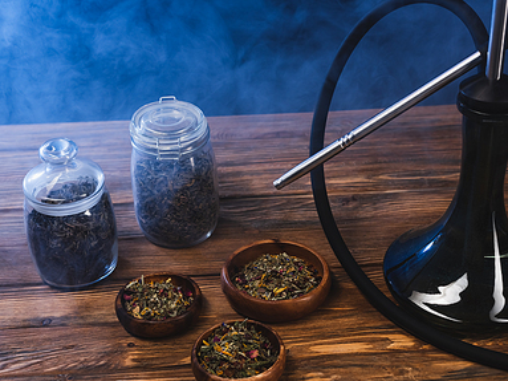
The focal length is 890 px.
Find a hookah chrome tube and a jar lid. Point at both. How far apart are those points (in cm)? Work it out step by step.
Hookah chrome tube: at (380, 121), depth ~ 90.4 cm
Jar lid: at (63, 181), depth ~ 98.0 cm
Gap in the image plane ~ 34.5 cm
Depth gap = 98.0 - 90.4 = 7.6 cm
Total distance = sqrt(gap in the image plane**2 + depth gap**2) = sqrt(34.5**2 + 7.6**2) = 35.3 cm
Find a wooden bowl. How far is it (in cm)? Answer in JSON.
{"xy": [273, 305], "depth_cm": 93.5}
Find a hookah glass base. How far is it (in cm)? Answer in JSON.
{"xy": [476, 232], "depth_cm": 94.3}
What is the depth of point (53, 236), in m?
0.969
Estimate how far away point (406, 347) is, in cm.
92.6
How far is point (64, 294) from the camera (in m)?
1.005
